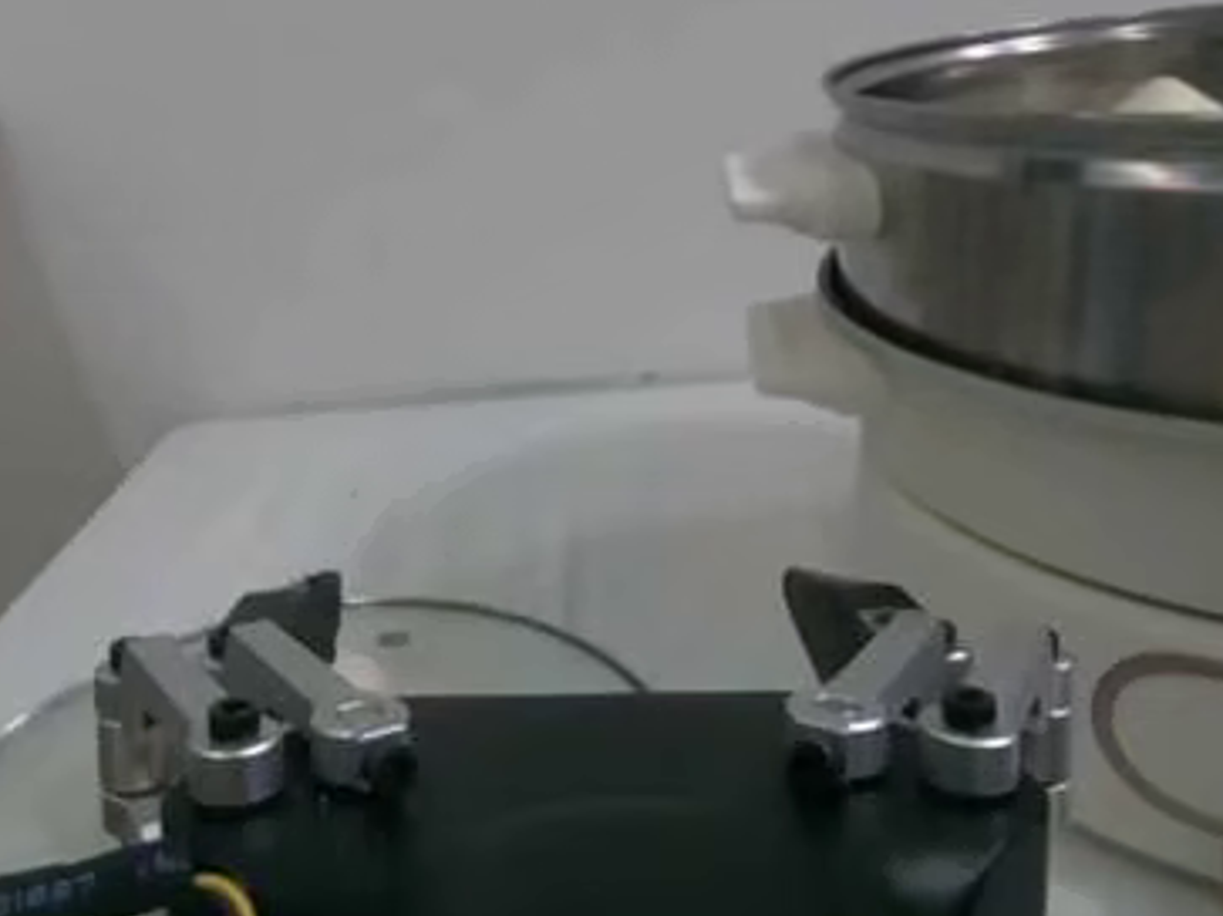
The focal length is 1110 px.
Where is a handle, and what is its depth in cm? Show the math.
Pixel: (803, 190)
Endpoints: (726, 186), (877, 186)
Apparent size = 877 - 726 = 151 px
Physical size: about 4.8 cm
Distance from the camera = focal length * physical size / apparent size = 1110 * 4.8 / 151 = 35.3 cm
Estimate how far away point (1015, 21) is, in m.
0.65
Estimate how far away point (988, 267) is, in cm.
29.6
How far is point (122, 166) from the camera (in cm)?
71.7
